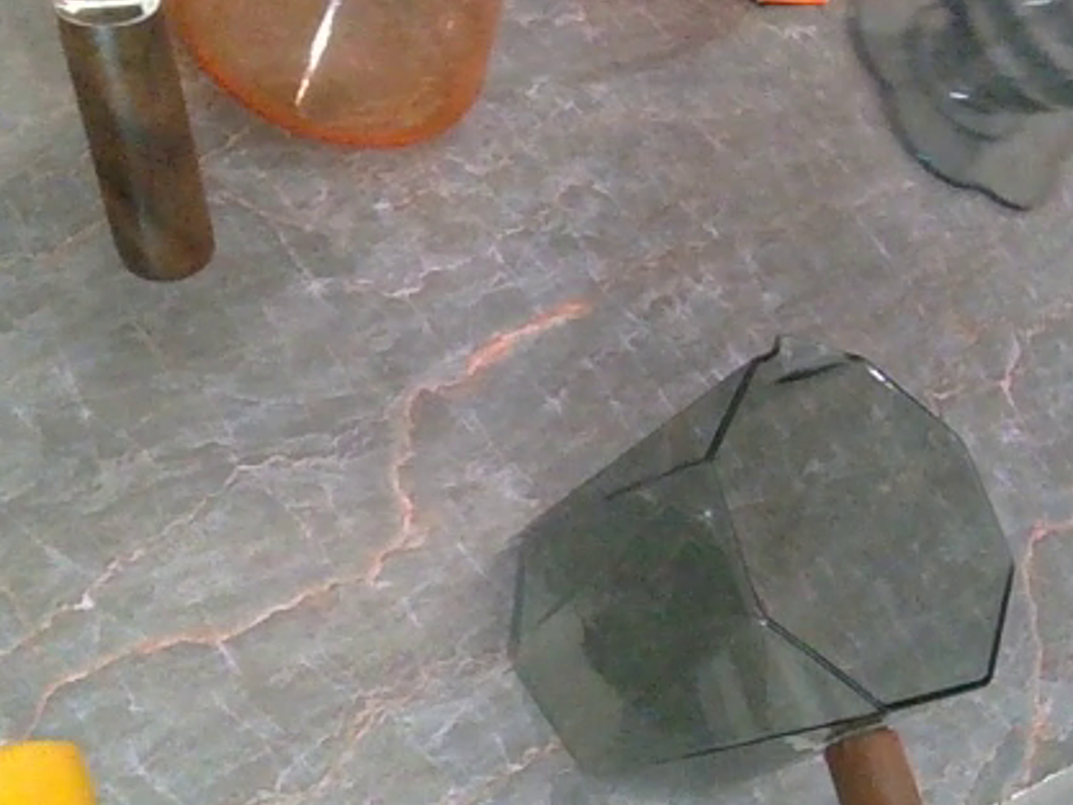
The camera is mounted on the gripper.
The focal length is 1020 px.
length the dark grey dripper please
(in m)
0.123m

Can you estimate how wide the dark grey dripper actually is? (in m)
0.074m

